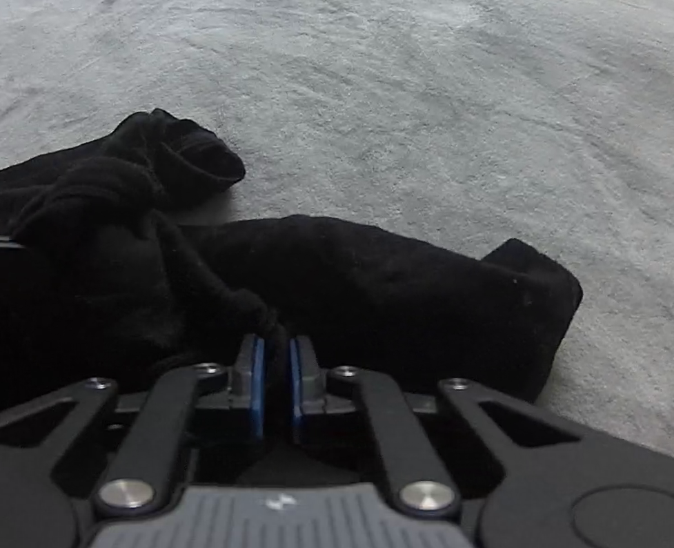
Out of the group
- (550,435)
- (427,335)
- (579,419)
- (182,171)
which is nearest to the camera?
(550,435)

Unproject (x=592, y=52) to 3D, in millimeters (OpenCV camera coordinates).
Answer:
(150, -120, 246)

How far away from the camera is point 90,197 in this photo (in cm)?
13.3

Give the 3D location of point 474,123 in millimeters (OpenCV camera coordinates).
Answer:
(65, -68, 224)

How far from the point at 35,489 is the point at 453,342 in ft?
0.341

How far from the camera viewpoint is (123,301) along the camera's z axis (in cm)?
13.7

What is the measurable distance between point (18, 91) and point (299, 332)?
242mm

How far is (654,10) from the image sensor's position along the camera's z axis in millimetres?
265

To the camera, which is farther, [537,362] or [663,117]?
[663,117]

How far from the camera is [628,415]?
0.162 meters

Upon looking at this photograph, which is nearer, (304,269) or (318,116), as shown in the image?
(304,269)

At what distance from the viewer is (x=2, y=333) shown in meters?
0.134

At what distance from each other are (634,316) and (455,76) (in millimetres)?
142

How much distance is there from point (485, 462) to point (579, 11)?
299mm

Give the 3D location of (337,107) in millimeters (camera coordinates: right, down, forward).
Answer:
(1, -77, 231)

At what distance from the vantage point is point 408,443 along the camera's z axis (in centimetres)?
7.2

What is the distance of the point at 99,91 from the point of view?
0.244 meters

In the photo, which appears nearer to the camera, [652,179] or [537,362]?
[537,362]

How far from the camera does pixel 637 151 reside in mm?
215

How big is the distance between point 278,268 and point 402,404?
71 mm

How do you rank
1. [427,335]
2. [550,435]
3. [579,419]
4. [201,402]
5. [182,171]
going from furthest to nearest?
[182,171] → [579,419] → [427,335] → [201,402] → [550,435]

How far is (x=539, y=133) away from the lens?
22.1 cm

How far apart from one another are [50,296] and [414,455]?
0.373ft
